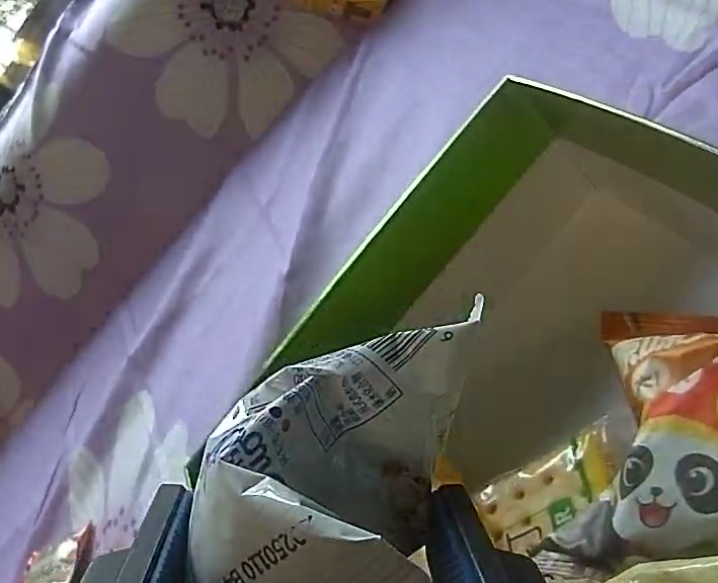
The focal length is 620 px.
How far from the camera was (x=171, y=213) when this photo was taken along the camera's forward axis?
1.909ft

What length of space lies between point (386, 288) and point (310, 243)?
5.73 inches

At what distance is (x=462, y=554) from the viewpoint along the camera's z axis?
0.301ft

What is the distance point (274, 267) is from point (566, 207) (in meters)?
0.207

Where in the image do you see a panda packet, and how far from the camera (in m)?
[692, 457], 0.122 m

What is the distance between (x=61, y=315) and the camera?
622 millimetres

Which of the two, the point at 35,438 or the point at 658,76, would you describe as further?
the point at 35,438

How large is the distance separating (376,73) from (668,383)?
1.116 feet

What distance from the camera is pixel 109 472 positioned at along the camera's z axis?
0.432 metres

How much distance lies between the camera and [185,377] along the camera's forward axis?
0.415m

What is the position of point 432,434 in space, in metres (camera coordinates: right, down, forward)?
(0.014, 0.026, 0.112)

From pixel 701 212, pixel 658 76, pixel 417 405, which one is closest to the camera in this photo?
pixel 417 405

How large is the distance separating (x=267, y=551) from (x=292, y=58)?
0.525 m

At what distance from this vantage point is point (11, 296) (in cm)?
61.2

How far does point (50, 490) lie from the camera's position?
492 mm

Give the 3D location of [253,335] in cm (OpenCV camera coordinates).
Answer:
(-6.3, 2.6, 36.8)

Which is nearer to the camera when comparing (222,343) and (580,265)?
(580,265)

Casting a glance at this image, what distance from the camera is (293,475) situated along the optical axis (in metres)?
0.098
